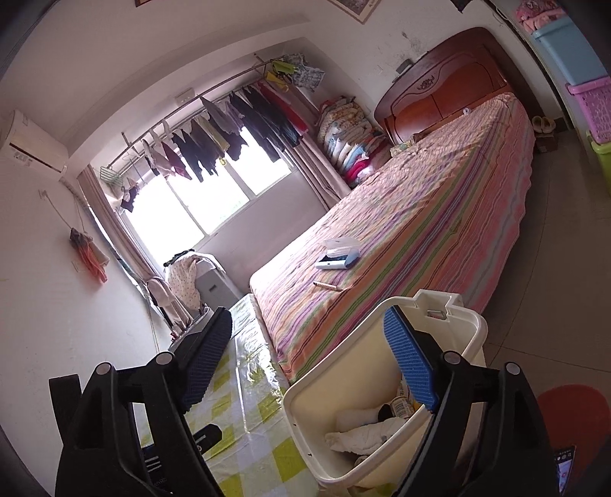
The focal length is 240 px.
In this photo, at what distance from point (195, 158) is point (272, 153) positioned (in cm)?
93.1

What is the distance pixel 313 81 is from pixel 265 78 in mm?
611

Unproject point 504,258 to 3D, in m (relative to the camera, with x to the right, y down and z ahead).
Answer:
(0.646, 0.025, 0.568)

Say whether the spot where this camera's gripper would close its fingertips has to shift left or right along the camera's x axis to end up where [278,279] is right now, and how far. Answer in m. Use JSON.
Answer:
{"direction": "left", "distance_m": 0.121}

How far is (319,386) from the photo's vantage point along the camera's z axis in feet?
0.908

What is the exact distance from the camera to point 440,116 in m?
1.565

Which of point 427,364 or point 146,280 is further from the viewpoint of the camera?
point 146,280

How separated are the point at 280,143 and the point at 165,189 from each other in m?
1.598

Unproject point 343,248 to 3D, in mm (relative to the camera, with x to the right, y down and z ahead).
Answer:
(86, -6, 555)

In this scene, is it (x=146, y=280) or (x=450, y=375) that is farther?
(x=146, y=280)

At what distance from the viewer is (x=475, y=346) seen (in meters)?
0.153

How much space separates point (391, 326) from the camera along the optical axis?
0.106 metres

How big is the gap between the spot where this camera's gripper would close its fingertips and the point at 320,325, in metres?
0.314

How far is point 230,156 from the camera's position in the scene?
2455mm

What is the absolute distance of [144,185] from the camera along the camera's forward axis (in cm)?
217.8

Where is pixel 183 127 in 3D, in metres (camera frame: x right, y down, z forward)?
(-1.436, -1.435, 2.185)

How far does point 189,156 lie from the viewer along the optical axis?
2195mm

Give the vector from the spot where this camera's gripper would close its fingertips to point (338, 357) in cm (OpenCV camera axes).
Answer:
(4.1, 10.6, 16.1)

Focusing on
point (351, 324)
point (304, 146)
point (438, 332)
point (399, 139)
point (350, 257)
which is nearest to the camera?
point (438, 332)

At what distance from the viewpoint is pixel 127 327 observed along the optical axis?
1092 mm

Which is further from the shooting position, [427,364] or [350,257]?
[350,257]

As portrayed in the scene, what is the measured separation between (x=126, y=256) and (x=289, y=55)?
289.6cm

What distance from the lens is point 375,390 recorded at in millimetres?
288

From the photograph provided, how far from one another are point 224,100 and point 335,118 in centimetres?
135.8

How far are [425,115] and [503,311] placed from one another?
1914mm

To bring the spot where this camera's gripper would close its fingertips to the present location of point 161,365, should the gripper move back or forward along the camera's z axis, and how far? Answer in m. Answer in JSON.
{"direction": "back", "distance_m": 0.066}

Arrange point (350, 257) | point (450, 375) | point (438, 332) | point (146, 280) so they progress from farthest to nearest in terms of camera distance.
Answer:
point (146, 280), point (350, 257), point (438, 332), point (450, 375)
